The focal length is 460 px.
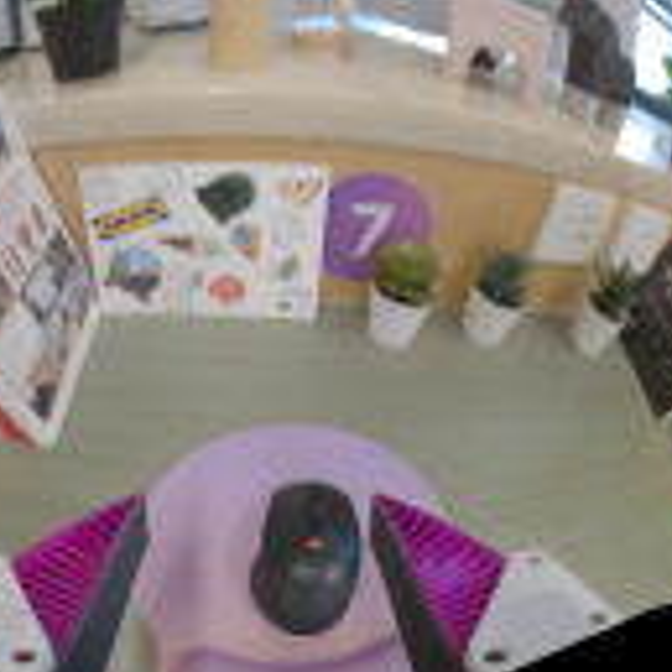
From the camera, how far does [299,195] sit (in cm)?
37.0

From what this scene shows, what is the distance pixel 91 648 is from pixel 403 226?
1.302ft

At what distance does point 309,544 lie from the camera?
25.2 cm

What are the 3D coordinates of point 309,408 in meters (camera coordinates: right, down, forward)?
(-0.021, 0.061, 0.378)

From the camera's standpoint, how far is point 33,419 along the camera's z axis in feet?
0.93

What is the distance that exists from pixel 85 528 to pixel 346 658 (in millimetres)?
208

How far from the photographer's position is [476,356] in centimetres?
44.9

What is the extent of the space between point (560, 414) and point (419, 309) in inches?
7.24

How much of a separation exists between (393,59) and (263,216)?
0.833 ft

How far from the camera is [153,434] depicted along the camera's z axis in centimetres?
33.5

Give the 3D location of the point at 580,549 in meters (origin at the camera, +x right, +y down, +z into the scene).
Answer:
(0.221, 0.180, 0.316)

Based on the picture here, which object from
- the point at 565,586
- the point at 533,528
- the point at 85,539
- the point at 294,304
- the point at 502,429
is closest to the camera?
the point at 565,586

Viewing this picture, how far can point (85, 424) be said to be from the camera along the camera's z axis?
328 mm

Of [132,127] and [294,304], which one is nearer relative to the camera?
[132,127]

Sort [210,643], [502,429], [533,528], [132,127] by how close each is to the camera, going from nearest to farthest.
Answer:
[210,643], [132,127], [533,528], [502,429]

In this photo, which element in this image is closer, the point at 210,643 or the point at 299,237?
the point at 210,643

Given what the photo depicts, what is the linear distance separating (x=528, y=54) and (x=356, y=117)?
20.5 cm

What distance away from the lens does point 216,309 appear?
428 millimetres

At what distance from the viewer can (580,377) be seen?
1.484ft

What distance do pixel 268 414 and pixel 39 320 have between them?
0.665ft

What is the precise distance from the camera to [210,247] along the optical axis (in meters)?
0.39

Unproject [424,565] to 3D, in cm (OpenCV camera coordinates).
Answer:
(2.7, 6.3, 11.4)

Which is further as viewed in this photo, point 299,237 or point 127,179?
point 299,237
